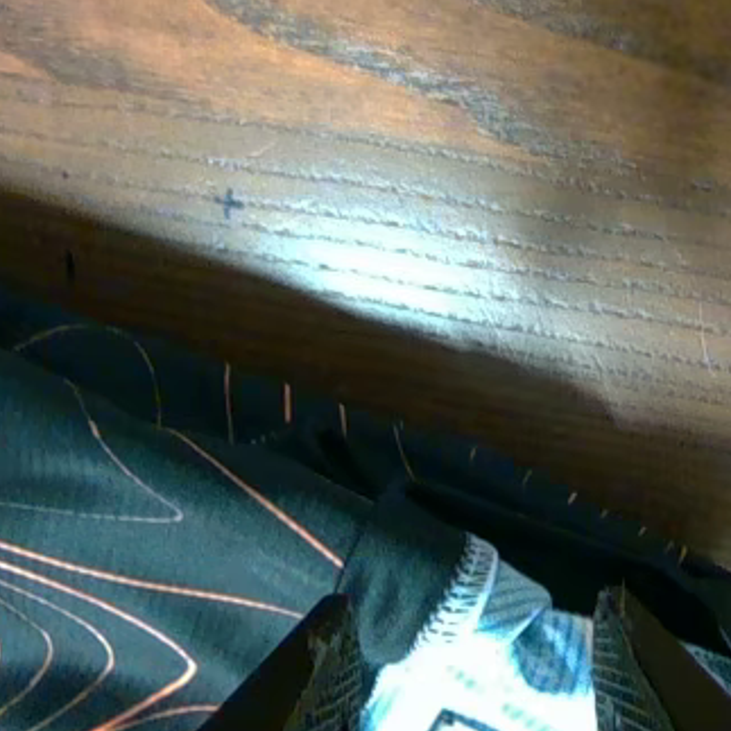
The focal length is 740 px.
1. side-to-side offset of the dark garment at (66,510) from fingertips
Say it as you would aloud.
Left seven centimetres
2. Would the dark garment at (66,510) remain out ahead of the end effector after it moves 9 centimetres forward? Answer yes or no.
No
